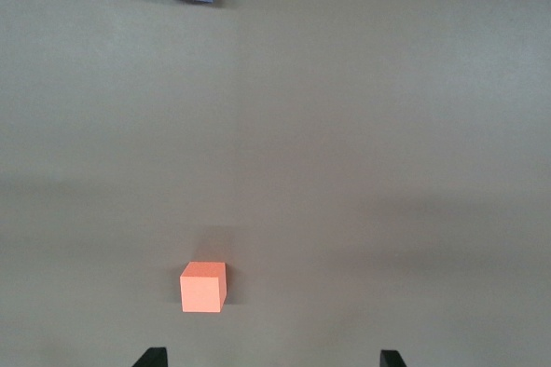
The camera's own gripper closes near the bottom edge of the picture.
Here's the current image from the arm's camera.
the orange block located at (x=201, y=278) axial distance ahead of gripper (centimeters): 39.3
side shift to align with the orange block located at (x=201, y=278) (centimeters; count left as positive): +13.9
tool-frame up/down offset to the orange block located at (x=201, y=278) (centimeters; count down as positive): +7.0
